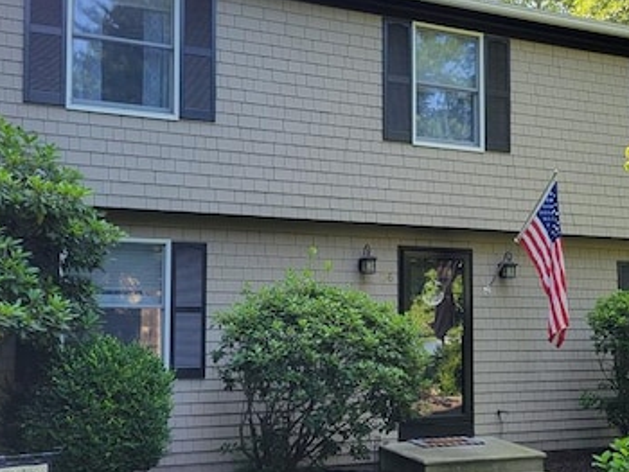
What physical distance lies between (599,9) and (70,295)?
13.5 meters

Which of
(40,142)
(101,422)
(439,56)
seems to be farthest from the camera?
(439,56)

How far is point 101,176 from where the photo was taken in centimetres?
697

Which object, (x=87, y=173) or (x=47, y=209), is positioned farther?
(x=87, y=173)

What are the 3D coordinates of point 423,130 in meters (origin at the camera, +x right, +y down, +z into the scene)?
(1.22, -1.18, 8.28)

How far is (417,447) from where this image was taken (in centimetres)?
746

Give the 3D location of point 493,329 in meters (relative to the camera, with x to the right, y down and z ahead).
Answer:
(2.07, 1.08, 8.36)

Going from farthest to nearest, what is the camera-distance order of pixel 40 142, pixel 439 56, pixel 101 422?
pixel 439 56, pixel 40 142, pixel 101 422

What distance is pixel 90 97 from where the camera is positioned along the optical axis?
713 cm

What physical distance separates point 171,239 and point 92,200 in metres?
0.82

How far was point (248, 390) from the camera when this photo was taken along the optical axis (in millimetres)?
6339

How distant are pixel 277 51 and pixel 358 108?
40.1 inches

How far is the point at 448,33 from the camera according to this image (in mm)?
8436

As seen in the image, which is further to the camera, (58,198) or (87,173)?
(87,173)

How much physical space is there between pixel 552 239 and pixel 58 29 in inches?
201

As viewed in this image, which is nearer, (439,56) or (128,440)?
(128,440)

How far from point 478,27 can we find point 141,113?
3.93 m

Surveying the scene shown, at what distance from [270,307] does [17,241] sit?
6.58ft

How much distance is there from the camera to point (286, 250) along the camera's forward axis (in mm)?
7709

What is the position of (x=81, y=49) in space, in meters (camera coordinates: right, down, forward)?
(-2.12, -1.71, 7.14)

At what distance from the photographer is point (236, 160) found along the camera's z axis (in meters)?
7.40

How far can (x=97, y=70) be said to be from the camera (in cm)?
718

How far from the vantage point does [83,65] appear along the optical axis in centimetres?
714
